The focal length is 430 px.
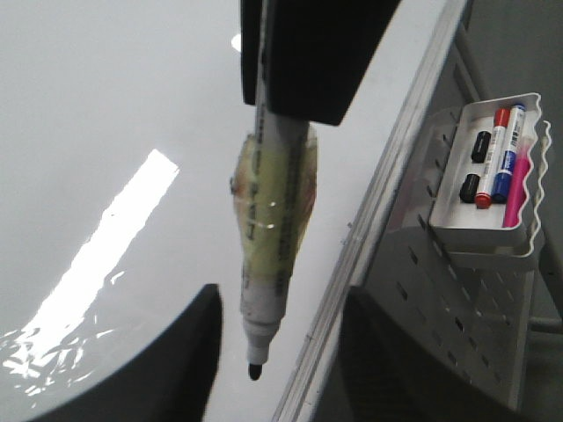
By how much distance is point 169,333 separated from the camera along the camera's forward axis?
0.281ft

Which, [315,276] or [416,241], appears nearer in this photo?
[315,276]

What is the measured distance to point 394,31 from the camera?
413mm

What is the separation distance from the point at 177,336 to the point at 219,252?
183 mm

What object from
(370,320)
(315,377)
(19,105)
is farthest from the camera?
(19,105)

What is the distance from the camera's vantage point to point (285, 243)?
5.27 inches

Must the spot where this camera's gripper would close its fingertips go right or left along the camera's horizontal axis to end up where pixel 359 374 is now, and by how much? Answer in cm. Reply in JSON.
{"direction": "right", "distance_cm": 1.7}

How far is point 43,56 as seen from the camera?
1.078 feet

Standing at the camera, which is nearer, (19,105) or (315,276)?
(315,276)

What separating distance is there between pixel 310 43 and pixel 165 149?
21.5 cm

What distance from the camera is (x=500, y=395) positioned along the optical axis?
57.8 cm

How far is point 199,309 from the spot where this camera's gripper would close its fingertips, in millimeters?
29

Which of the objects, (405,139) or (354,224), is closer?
(354,224)

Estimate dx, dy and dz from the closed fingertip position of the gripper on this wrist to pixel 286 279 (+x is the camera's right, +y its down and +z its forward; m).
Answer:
(0.002, -0.006, 0.023)

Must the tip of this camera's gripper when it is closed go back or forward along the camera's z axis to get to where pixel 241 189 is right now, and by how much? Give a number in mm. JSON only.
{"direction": "forward", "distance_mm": 18}

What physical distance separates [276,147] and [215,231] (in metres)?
0.162

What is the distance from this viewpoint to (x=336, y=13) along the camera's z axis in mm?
103

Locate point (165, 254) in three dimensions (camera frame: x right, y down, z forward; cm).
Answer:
(-7.0, 3.7, 26.2)

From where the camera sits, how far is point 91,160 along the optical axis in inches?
11.43

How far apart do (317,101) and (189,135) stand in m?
0.212

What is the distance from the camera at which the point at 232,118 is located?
325 mm

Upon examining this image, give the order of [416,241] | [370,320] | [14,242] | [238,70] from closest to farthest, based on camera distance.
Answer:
[370,320] → [14,242] → [238,70] → [416,241]

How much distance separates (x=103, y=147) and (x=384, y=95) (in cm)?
22.5

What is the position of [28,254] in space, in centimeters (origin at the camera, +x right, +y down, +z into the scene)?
(-14.6, 3.5, 25.2)

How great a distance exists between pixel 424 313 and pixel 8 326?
365mm

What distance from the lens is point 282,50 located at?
0.106 metres

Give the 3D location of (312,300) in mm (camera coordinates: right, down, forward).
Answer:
(18, 63, 258)
